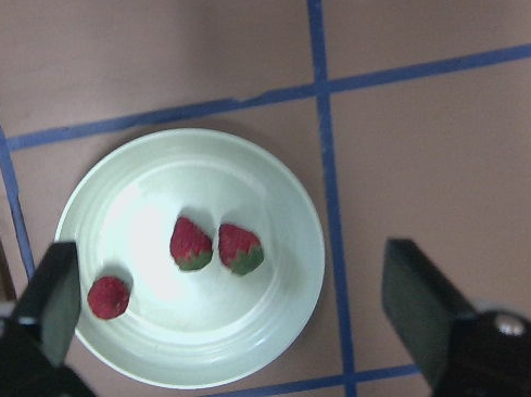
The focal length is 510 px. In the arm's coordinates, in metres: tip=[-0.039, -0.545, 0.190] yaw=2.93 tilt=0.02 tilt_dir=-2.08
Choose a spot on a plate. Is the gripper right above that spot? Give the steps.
Plate: at (202, 329)
Going straight down, the gripper lands at: (214, 137)
Offset right in the picture ≈ -0.012 m
Offset up in the picture ≈ -0.156 m
Picture right, in the arm's axes = (cos(yaw), sin(yaw)) = (cos(2.93), sin(2.93)) = (-0.978, 0.210)
Picture up, in the arm's axes = (-sin(yaw), cos(yaw)) = (-0.210, -0.978)
Move = offset right × picture right + offset up × picture up = -0.012 × (-0.978, 0.210) + (-0.156) × (-0.210, -0.978) = (0.044, 0.150) m
Goal = tip + move = (-0.039, -0.545) + (0.044, 0.150) = (0.005, -0.395) m
Distance to move = √(0.044² + 0.150²) = 0.156 m
Lined up (within 0.02 m)? 0.156 ≥ 0.02, so no
